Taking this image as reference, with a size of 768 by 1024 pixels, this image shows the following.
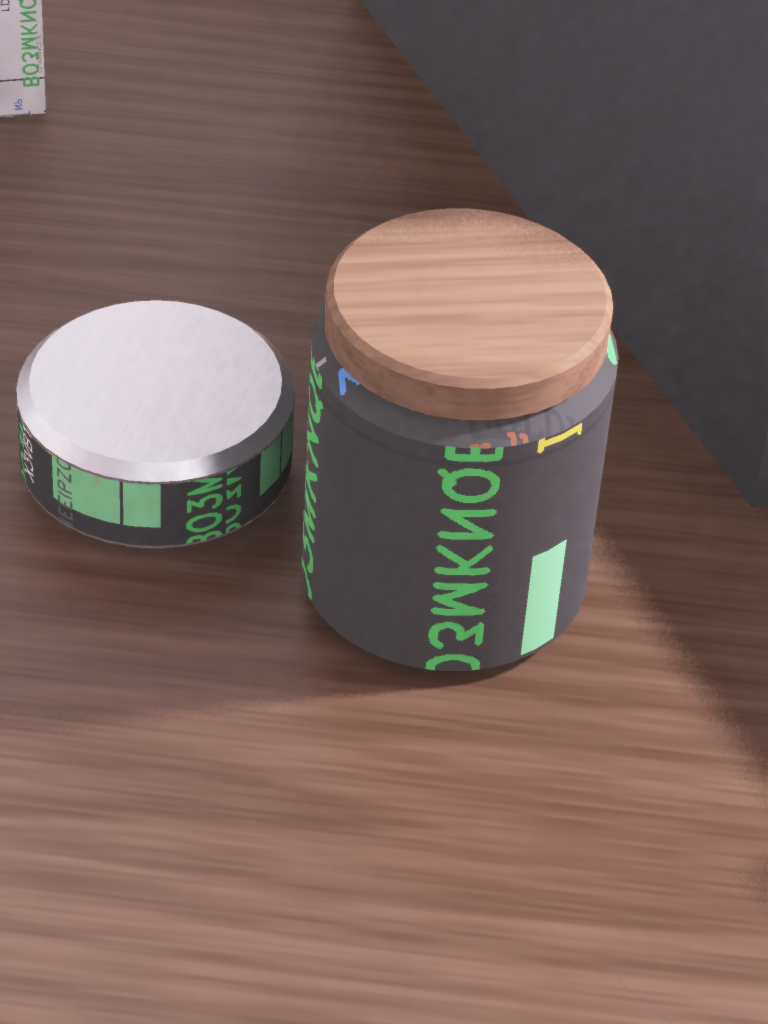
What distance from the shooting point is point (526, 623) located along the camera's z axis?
0.784 m

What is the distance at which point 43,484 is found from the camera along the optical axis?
82.5 centimetres

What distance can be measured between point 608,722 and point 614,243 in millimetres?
190

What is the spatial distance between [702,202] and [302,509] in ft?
0.510

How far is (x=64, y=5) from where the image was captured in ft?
3.434

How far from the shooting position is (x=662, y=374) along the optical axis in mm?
892

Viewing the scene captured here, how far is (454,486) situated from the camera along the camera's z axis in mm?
739

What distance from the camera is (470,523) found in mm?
749

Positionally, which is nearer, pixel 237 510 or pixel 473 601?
pixel 473 601

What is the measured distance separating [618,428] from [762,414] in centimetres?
6.1

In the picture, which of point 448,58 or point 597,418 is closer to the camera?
point 597,418

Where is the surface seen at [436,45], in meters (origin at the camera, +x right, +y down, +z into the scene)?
(0.019, -0.171, 1.001)

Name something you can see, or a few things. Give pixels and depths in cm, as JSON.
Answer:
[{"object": "can", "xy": [155, 424], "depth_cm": 81.7}]

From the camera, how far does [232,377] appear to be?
2.739ft

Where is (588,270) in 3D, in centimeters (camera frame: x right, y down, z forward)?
(5.7, -6.7, 75.7)

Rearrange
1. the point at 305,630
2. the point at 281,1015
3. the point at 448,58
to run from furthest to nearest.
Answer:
the point at 448,58 > the point at 305,630 > the point at 281,1015

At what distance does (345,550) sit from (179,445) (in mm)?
69

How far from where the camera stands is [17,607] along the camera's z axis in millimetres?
807
